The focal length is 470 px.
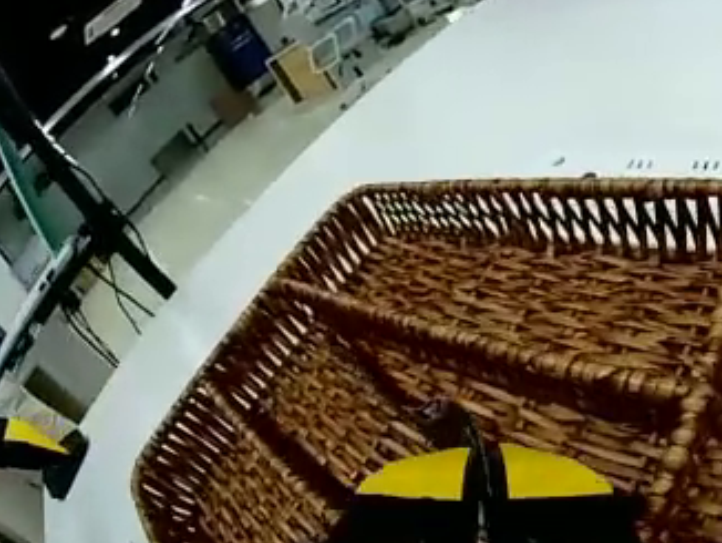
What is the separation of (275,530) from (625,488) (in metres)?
0.171

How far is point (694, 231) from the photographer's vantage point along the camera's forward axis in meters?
0.152

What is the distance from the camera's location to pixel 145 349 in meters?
0.549

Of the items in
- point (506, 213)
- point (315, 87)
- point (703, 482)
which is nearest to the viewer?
point (703, 482)

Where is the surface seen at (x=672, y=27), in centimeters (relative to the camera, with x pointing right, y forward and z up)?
(28.4, 32.7, 23.5)

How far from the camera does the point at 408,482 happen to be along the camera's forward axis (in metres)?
0.091

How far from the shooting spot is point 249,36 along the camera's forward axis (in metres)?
5.705

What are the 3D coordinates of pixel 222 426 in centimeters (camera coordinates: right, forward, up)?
(-9.5, 28.8, -10.0)

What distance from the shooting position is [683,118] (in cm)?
23.8

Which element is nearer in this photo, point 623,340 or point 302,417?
point 623,340

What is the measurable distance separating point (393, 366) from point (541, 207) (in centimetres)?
11.2

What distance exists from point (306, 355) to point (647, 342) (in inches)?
8.37

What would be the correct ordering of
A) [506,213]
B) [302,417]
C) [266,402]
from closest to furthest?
1. [506,213]
2. [302,417]
3. [266,402]

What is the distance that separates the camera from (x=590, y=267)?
20.2cm

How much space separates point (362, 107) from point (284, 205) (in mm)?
217

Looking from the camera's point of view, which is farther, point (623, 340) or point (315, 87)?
point (315, 87)

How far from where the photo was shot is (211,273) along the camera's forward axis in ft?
1.844

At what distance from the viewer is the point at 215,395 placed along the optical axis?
0.253 meters

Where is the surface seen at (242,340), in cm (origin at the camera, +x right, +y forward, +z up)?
(-7.7, 29.2, -4.4)

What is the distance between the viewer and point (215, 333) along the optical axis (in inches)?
17.14

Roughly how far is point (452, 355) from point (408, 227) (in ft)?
0.457

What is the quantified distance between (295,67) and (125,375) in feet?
14.605

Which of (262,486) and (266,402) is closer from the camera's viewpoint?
(262,486)
